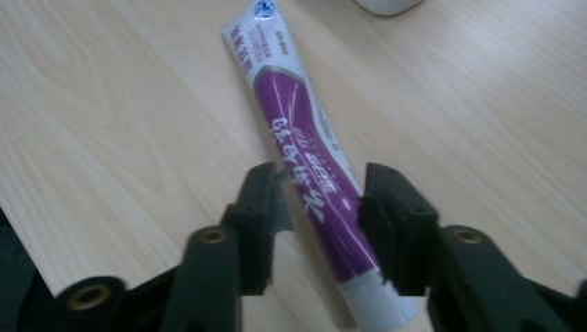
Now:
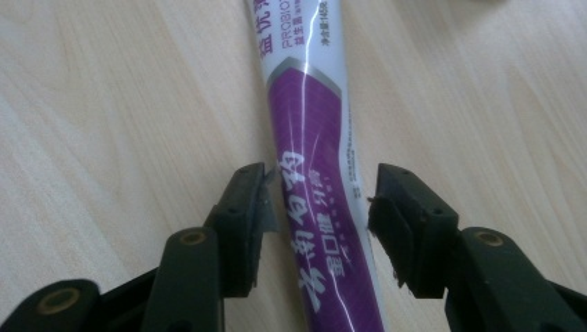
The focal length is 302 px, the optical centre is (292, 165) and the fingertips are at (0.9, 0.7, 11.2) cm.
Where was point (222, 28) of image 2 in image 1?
[217, 71]
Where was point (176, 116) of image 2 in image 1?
[195, 131]
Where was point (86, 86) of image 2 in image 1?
[130, 122]
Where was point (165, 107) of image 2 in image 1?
[186, 126]
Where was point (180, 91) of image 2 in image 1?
[195, 114]
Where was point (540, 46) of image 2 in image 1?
[449, 38]
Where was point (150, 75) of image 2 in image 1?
[172, 108]
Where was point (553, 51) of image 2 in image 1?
[462, 41]
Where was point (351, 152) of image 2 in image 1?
[324, 122]
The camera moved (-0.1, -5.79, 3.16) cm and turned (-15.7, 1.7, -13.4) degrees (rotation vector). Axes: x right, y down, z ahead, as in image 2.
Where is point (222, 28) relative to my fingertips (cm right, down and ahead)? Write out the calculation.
Same point in image 1: (217, 71)
Lens distortion: small
Corrected for the turn = (217, 71) rotated by (15.7, -1.7, 13.4) degrees = (234, -51)
Parallax in y = -51 - 28 = -79 px
Pixels from centre = -51 - 165 = -216 px
Depth = (focal length × move down - pixels from centre × move ahead) / parallax = (302 × (-5.79) - (-216) × 3.16) / (-79) = (-1748.58 - (-682.56)) / (-79) = -1066.02 / (-79) = 13.5 cm
Right of the camera = (x - centre x) × depth / focal length = (222 - 292) × 13.5 / 302 = -3.1 cm
Down from the camera = (y - centre y) × depth / focal length = (28 - 165) × 13.5 / 302 = -6.1 cm
From the fingertips = (right, down, depth) - fingertips = (-3.1, -6.1, 13.5) - (0.9, 0.7, 11.2) = (-4.0, -6.8, 2.3) cm
Between the fingers? no
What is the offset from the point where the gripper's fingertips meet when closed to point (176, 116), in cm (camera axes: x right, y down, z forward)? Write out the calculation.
Same point in image 1: (195, 131)
Lens distortion: small
Corrected for the turn = (195, 131) rotated by (15.7, -1.7, 13.4) degrees = (198, 16)
Parallax in y = 16 - 116 = -100 px
Pixels from centre = 16 - 165 = -149 px
Depth = (focal length × move down - pixels from centre × move ahead) / parallax = (302 × (-5.79) - (-149) × 3.16) / (-100) = (-1748.58 - (-470.84)) / (-100) = -1277.74 / (-100) = 12.8 cm
Right of the camera = (x - centre x) × depth / focal length = (176 - 292) × 12.8 / 302 = -4.9 cm
Down from the camera = (y - centre y) × depth / focal length = (116 - 165) × 12.8 / 302 = -2.1 cm
From the fingertips = (right, down, depth) - fingertips = (-4.9, -2.1, 12.8) - (0.9, 0.7, 11.2) = (-5.8, -2.8, 1.6) cm
Between the fingers? no
